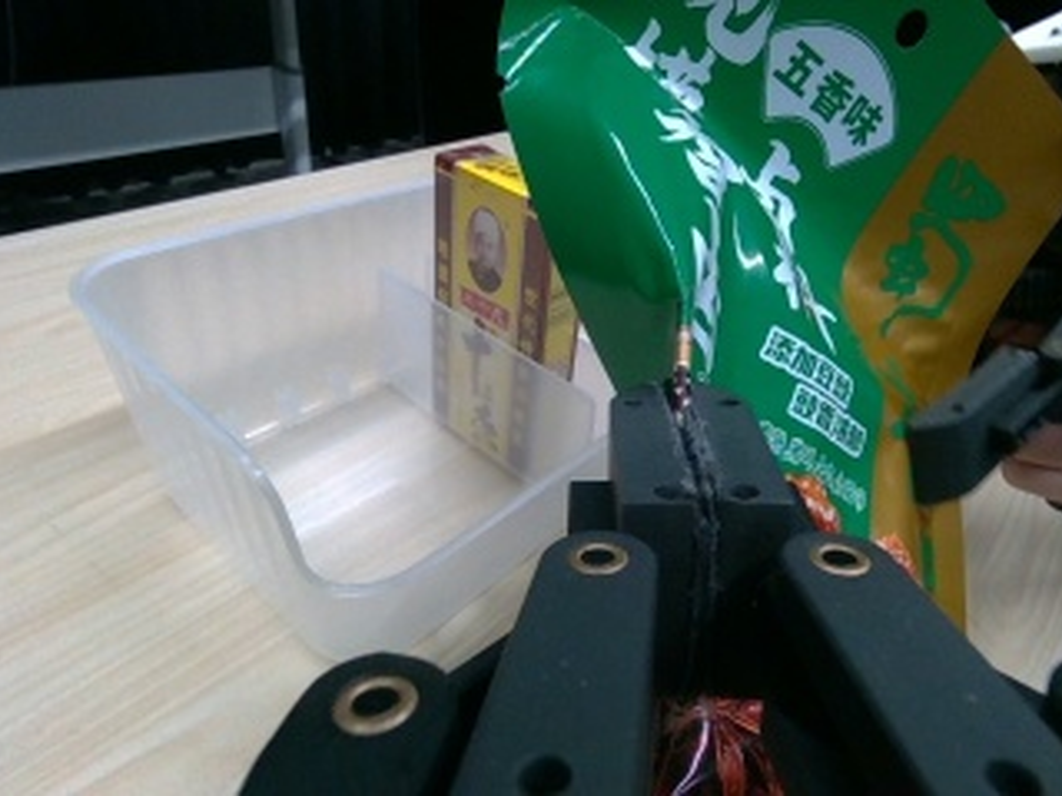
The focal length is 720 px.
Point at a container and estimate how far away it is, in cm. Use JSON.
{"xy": [267, 323], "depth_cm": 29.2}
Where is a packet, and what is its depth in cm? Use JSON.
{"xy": [804, 160], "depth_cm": 15.8}
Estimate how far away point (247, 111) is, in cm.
160.7
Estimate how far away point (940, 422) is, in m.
0.160
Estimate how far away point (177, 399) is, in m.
0.190
